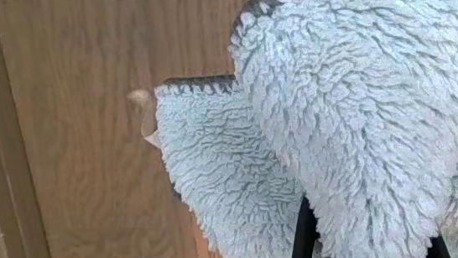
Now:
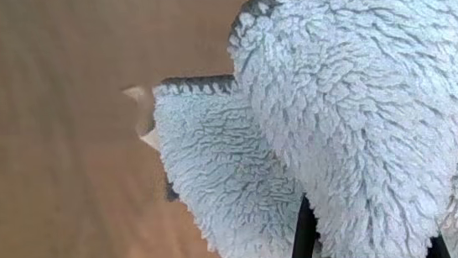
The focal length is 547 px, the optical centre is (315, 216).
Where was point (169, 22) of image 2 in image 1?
out of view
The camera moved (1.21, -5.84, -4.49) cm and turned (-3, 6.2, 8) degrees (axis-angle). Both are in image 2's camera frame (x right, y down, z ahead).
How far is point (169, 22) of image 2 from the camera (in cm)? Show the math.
In image 1: out of view, so can't triangulate
Depth: about 42.9 cm
